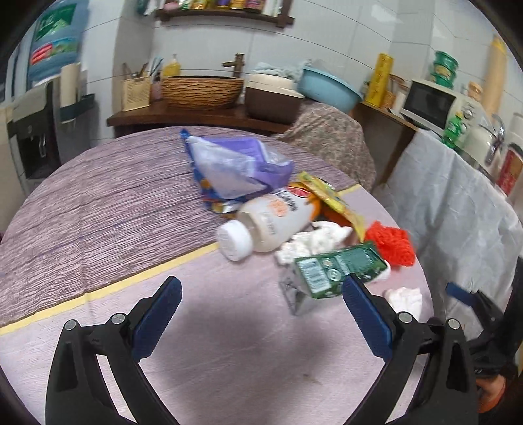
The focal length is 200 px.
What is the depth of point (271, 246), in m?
0.21
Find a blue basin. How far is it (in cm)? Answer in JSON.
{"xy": [326, 87], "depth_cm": 69.7}
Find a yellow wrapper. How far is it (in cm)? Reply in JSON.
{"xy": [329, 193], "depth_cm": 26.1}
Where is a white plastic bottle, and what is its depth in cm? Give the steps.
Position in the image: (261, 226)
Edge pixels: (251, 200), (283, 242)
Size in pixels = sqrt((283 - 251)^2 + (242 - 200)^2) = 53 px
Actual size: about 5.5 cm
Distance = focal length * actual size / size in pixels = 200 * 5.5 / 53 = 20.8 cm
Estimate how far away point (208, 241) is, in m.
0.23
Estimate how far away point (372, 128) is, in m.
1.09
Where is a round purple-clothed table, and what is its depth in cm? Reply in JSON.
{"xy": [98, 209], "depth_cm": 21.8}
